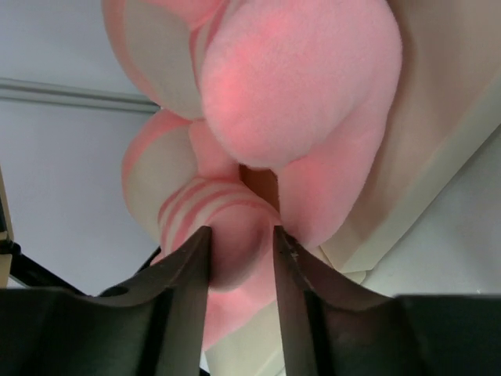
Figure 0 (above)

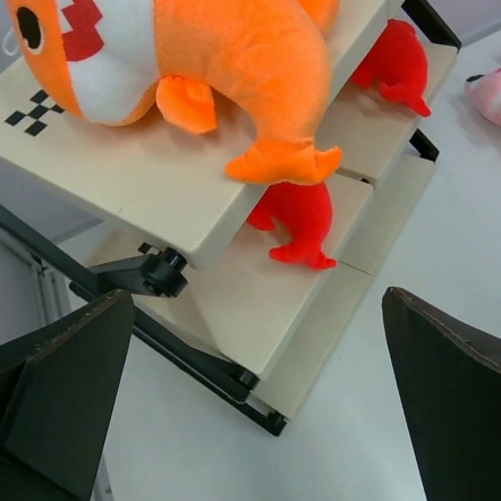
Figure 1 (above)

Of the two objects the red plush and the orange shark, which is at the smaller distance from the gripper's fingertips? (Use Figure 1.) The orange shark
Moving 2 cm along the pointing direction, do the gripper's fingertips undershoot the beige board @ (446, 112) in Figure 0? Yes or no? No
